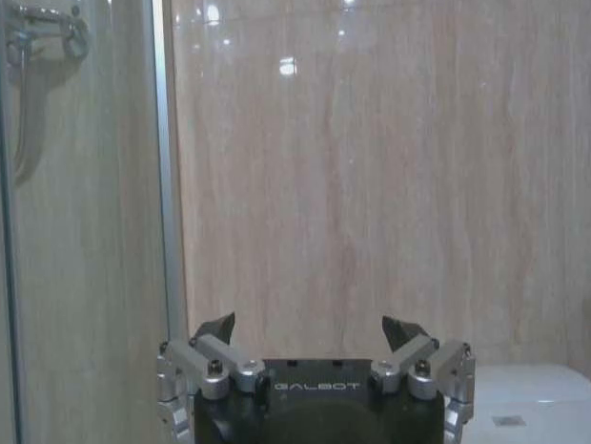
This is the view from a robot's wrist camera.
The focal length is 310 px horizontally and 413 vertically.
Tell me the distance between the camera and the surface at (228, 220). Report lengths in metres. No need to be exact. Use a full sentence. The distance between the camera and the surface at (228, 220) comes out to 0.72 m.
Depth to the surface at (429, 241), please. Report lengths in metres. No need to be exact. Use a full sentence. The distance from the camera to the surface at (429, 241) is 0.70 m.
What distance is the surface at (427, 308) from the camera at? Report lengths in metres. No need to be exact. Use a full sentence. The estimated depth of the surface at (427, 308) from the camera is 0.70 m.
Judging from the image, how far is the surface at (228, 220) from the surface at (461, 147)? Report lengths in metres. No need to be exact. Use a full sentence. As the crow flies, the surface at (228, 220) to the surface at (461, 147) is 0.54 m.
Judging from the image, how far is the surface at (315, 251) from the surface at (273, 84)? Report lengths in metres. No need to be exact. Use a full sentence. The straight-line distance between the surface at (315, 251) and the surface at (273, 84) is 0.30 m.
